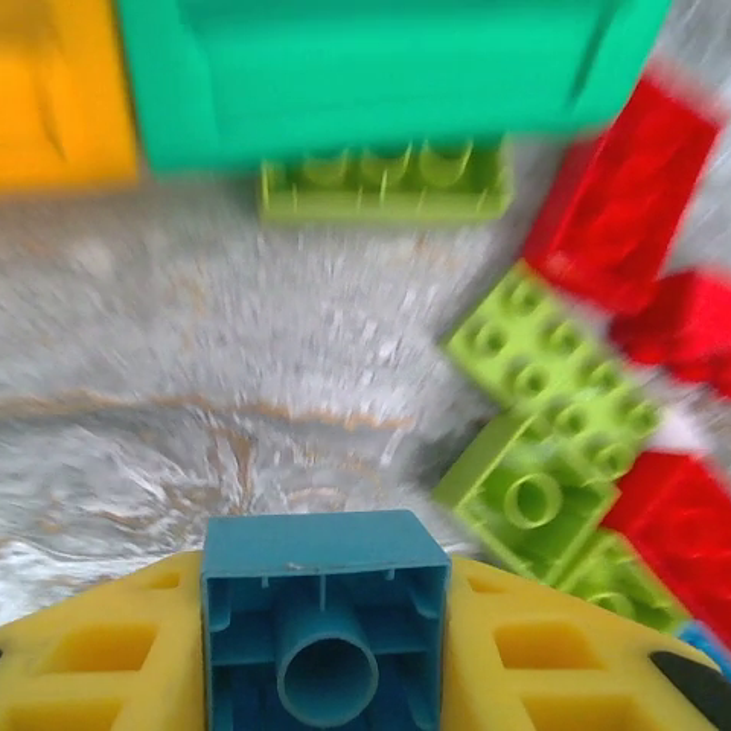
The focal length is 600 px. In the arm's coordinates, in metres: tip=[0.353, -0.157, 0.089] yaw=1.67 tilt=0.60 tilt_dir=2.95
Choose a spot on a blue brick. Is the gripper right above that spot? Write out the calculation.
Blue brick: pixel (325, 585)
Where the gripper would land: (322, 591)
Error right in the picture ≈ -0.002 m
Error up in the picture ≈ 0.005 m
Picture right, in the arm's axes = (cos(yaw), sin(yaw)) = (cos(1.67), sin(1.67)) = (-0.099, 0.995)
Picture up, in the arm's axes = (-sin(yaw), cos(yaw)) = (-0.995, -0.099)
Move = error right × picture right + error up × picture up = -0.002 × (-0.099, 0.995) + 0.005 × (-0.995, -0.099) = (-0.005, -0.002) m
Target = tip + move = (0.353, -0.157) + (-0.005, -0.002) = (0.348, -0.159) m
Length of the move = √((-0.005)² + (-0.002)²) = 0.005 m
Lined up (within 0.02 m)? 0.005 < 0.02, so yes
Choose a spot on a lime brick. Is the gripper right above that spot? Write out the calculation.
Lime brick: pixel (383, 183)
Where the gripper would land: (322, 591)
Error right in the picture ≈ 0.025 m
Error up in the picture ≈ 0.088 m
Picture right, in the arm's axes = (cos(yaw), sin(yaw)) = (cos(1.67), sin(1.67)) = (-0.099, 0.995)
Picture up, in the arm's axes = (-sin(yaw), cos(yaw)) = (-0.995, -0.099)
Move = error right × picture right + error up × picture up = 0.025 × (-0.099, 0.995) + 0.088 × (-0.995, -0.099) = (-0.090, 0.016) m
Target = tip + move = (0.353, -0.157) + (-0.090, 0.016) = (0.263, -0.141) m
Length of the move = √((-0.090)² + 0.016²) = 0.091 m
Lined up (within 0.02 m)? 0.091 ≥ 0.02, so no
